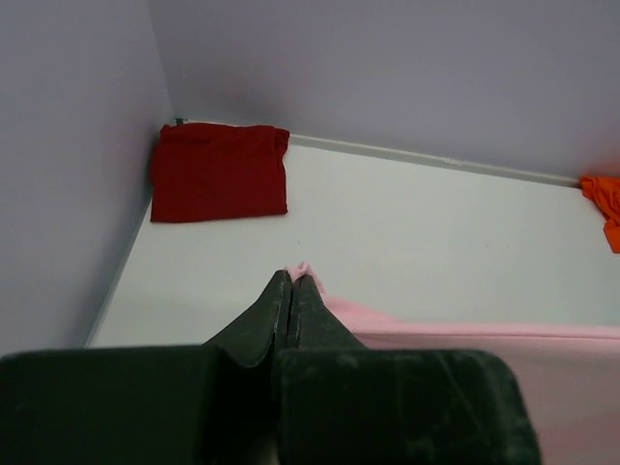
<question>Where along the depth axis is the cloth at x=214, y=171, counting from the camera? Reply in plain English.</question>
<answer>The camera is 28.1 in from the cloth at x=214, y=171.</answer>
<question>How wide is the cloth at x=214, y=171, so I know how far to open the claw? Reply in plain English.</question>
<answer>9.8 in wide.</answer>
